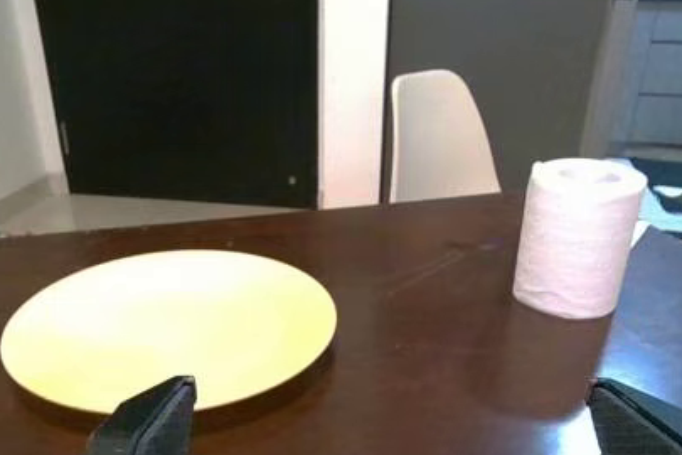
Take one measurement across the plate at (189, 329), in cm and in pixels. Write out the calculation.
Real size ≈ 21.2 cm
Endpoints: (1, 336), (336, 324)
Apparent size = √((336 - 1)² + (336 - 324)²) = 335 px
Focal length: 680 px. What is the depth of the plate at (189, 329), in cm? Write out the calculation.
Distance = focal length × real size / apparent size = 680 × 21.2 / 335 = 43.0 cm
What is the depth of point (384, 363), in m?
0.430
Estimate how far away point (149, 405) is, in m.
0.091
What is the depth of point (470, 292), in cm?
52.1
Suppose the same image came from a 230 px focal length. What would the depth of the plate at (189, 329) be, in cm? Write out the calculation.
Distance = focal length × real size / apparent size = 230 × 21.2 / 335 = 14.6 cm
